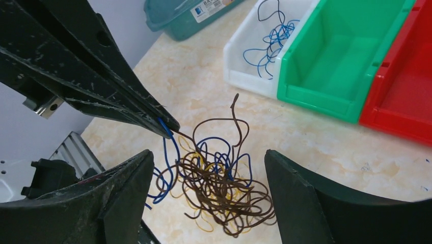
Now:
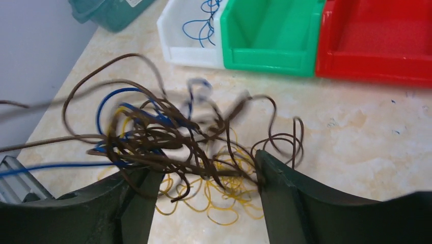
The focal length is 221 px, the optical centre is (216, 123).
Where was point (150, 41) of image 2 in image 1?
[209, 56]
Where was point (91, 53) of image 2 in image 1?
[154, 56]
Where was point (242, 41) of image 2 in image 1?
[296, 78]
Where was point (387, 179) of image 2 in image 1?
hidden
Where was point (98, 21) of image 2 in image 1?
[166, 31]
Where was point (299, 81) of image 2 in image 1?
[342, 123]
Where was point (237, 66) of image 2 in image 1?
[288, 100]
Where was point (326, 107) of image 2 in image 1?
[363, 152]
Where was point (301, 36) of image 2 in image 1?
[351, 82]
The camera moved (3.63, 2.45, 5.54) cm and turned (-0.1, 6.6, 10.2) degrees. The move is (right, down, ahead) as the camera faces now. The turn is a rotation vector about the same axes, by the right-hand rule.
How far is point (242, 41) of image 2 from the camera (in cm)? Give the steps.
Same point in image 1: (296, 78)
Lens distortion: small
Corrected for the turn = (296, 78) rotated by (0.1, -6.6, -10.2) degrees = (260, 68)
Parallax in y = 68 - 41 = 27 px
Pixels from centre = 68 - 123 = -55 px
Depth = (focal length × move down - pixels from centre × move ahead) / parallax = (221 × 2.45 - (-55) × 5.54) / 27 = (541.45 - (-304.7)) / 27 = 846.15 / 27 = 31.3 cm
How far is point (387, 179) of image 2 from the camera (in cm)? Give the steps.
Same point in image 1: hidden, so can't triangulate
Depth by eye ≈ 20.5 cm
